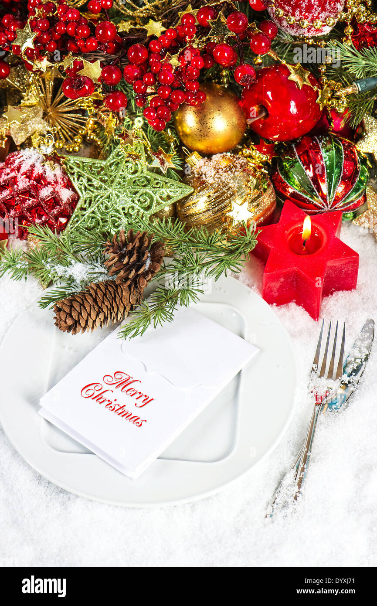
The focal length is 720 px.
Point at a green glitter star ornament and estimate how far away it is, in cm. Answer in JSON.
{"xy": [119, 189], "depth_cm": 67.6}
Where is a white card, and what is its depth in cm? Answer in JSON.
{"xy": [144, 388], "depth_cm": 59.3}
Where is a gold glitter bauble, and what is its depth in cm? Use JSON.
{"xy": [226, 194], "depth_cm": 66.9}
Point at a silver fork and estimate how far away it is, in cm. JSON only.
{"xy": [319, 407], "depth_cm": 60.3}
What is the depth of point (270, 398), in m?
0.588
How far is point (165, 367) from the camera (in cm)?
60.3
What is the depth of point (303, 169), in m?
0.685
